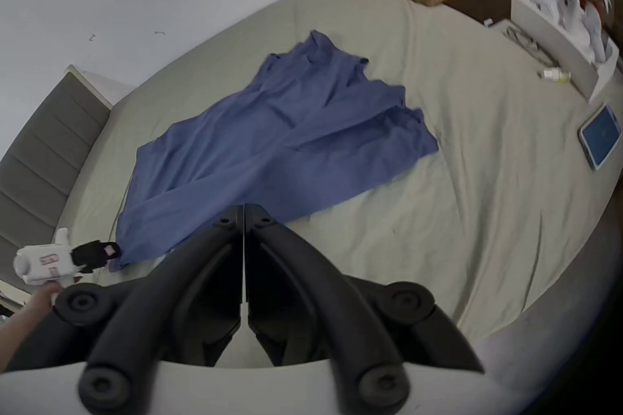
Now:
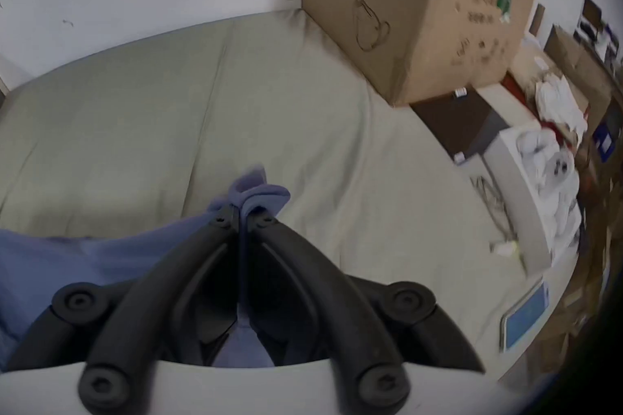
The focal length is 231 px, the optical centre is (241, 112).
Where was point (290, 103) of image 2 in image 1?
[354, 24]
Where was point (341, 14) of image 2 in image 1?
out of view
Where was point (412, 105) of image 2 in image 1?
[445, 2]
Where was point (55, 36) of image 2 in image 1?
[150, 46]
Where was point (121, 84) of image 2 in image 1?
[223, 57]
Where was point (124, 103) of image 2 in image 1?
[231, 65]
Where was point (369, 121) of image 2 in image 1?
[412, 18]
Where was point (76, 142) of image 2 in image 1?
[200, 99]
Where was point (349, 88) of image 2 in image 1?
[394, 5]
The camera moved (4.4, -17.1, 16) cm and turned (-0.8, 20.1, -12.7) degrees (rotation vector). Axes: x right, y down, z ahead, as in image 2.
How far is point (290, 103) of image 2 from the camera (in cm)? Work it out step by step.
Match in image 1: (354, 24)
Lens distortion: too large to triangulate
Estimated depth ≈ 45.0 cm
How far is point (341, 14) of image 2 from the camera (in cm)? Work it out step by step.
Match in image 1: out of view, so can't triangulate
Estimated depth ≈ 54.5 cm
